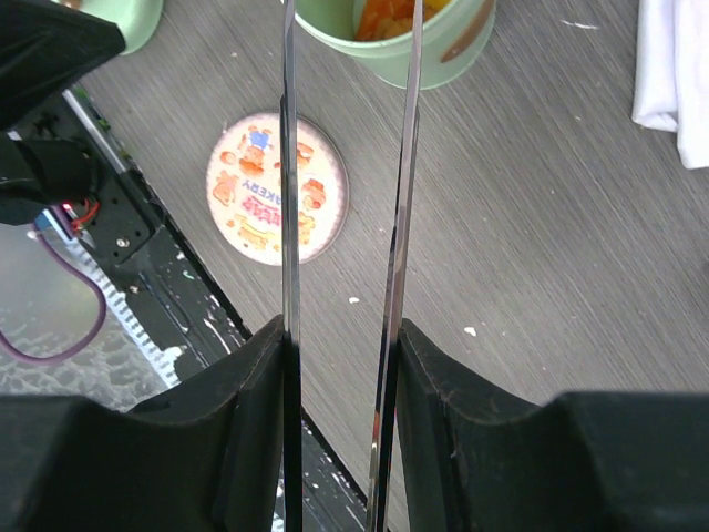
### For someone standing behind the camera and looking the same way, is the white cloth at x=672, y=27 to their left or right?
Right.

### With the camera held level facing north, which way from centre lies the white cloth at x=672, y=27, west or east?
East.

